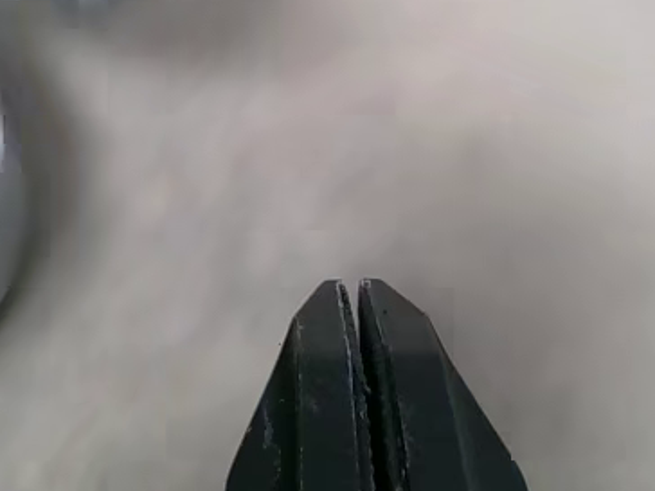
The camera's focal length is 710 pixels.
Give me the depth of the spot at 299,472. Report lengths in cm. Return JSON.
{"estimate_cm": 6.6}
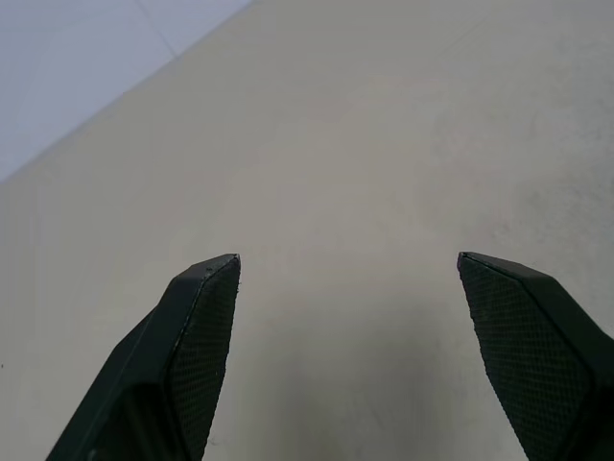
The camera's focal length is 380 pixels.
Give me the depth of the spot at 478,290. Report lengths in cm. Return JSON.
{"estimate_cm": 9.3}
